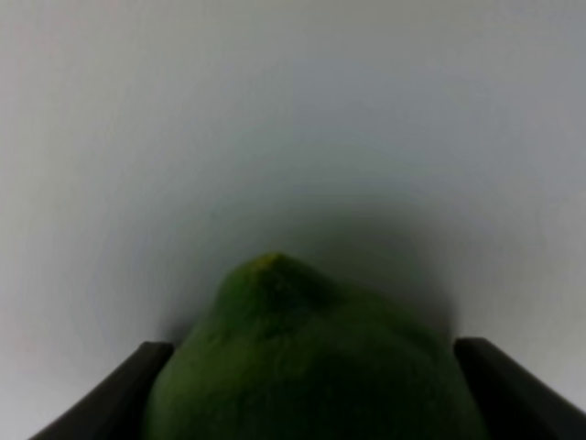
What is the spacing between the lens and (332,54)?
0.098m

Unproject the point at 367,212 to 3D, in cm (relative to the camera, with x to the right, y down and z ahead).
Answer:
(1.4, -0.2, 10.8)

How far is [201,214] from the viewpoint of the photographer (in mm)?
106

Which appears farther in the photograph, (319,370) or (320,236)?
(320,236)

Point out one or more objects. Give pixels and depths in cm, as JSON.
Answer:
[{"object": "fruit", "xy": [311, 367], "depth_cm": 8.0}]

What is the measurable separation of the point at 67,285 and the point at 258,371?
1.92 inches

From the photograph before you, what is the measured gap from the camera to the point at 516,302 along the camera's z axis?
11.5cm

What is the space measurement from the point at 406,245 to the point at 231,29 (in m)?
0.052

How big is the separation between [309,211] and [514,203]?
4.0cm

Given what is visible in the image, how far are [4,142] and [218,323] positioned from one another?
0.164 ft

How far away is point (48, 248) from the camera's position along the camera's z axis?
4.18 inches

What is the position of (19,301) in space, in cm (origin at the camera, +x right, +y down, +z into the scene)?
(-5.4, 1.5, 10.9)

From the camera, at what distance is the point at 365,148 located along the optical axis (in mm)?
103

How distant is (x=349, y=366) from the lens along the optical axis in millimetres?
81

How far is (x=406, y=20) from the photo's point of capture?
0.098 metres

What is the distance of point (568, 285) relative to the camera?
0.114 meters
